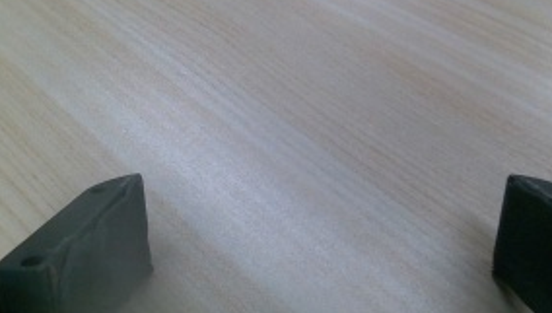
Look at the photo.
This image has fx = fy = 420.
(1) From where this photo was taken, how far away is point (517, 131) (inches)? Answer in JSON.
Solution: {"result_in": 4.7}
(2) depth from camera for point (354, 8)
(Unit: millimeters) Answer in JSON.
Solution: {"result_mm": 146}
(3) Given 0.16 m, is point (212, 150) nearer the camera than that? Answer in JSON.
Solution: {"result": true}
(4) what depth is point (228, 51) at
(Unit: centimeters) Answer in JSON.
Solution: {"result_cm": 13.7}
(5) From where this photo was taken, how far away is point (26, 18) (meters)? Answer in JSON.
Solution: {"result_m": 0.146}
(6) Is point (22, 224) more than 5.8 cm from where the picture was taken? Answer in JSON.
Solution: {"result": true}
